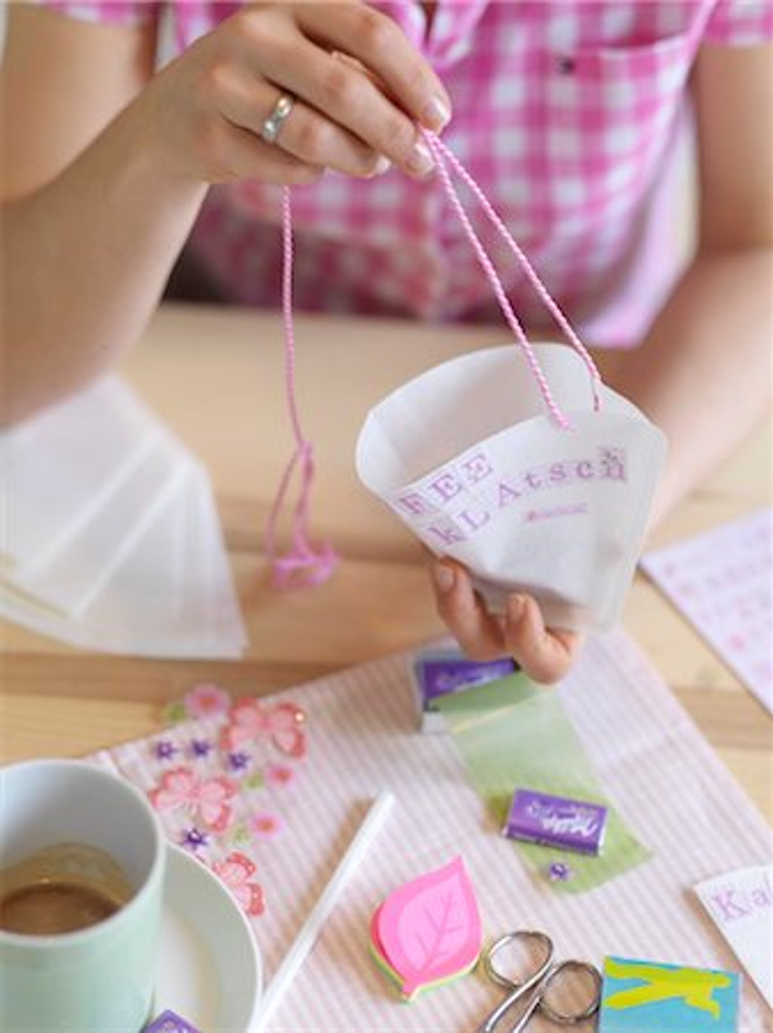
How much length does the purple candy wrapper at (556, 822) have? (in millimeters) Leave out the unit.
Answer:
41
